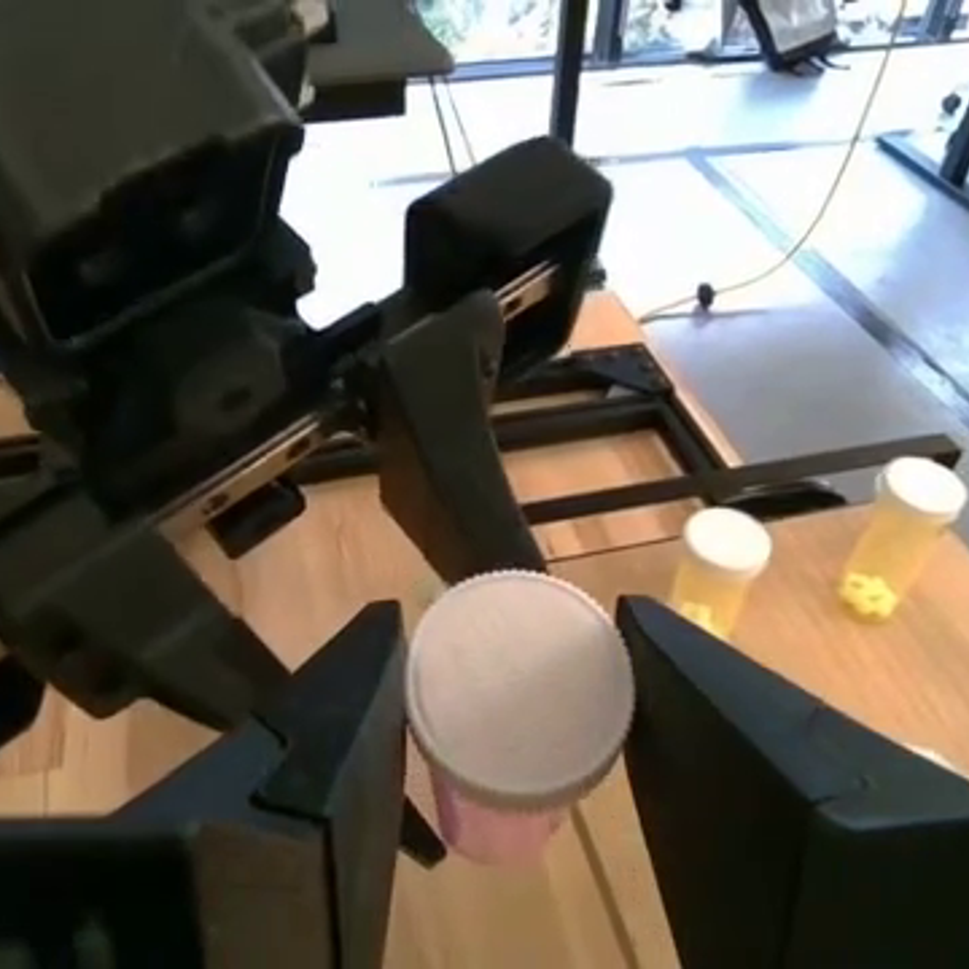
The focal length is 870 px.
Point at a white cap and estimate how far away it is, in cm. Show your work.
Pixel: (515, 663)
Endpoints: (520, 571), (520, 808)
Size in pixels = 808 - 571 = 237 px
Actual size ≈ 2.6 cm
Depth = focal length × actual size / size in pixels = 870 × 2.6 / 237 = 9.5 cm
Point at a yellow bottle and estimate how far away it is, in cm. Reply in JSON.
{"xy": [921, 493], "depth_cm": 29.4}
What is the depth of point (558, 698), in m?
0.094
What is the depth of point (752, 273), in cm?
242.8
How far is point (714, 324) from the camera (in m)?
2.234
